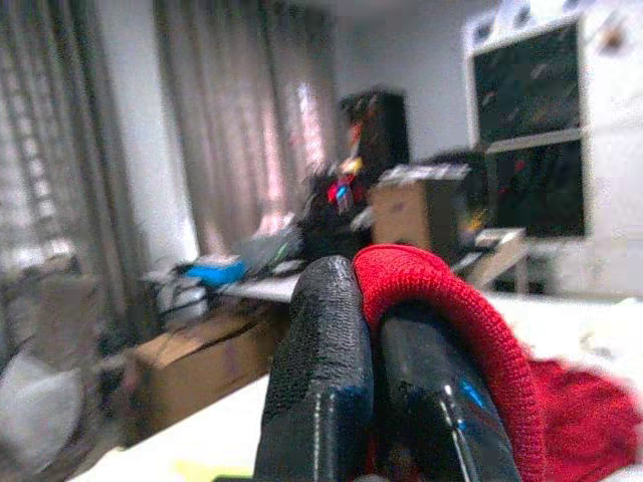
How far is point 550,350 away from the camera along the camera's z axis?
63.1cm

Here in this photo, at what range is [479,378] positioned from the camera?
6.1 cm

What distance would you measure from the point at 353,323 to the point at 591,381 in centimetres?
61.9

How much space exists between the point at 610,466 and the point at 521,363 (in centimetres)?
53.3

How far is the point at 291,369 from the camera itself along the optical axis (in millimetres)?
61

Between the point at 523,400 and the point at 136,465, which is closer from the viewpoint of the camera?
the point at 523,400

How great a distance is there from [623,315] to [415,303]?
87.4 centimetres

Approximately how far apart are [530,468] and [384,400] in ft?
0.084

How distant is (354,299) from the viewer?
0.232ft

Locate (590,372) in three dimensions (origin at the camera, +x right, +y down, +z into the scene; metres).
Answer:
(0.367, 0.181, 0.562)

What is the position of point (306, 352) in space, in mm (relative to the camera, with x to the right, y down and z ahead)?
(-3, 17, 61)

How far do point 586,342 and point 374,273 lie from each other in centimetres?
77.1

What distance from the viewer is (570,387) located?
1.723ft

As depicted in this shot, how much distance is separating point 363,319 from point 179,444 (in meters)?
0.665

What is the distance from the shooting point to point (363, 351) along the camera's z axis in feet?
0.199

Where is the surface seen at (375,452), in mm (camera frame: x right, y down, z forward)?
(8, 33, 64)

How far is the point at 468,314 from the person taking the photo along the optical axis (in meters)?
0.065

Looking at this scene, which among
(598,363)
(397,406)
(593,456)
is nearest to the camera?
(397,406)

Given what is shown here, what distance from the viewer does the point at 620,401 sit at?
0.510 metres

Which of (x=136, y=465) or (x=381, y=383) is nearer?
(x=381, y=383)

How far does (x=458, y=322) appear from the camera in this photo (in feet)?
0.217

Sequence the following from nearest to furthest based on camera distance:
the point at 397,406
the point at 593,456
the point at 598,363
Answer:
the point at 397,406 < the point at 593,456 < the point at 598,363

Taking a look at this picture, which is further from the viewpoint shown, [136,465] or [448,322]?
[136,465]
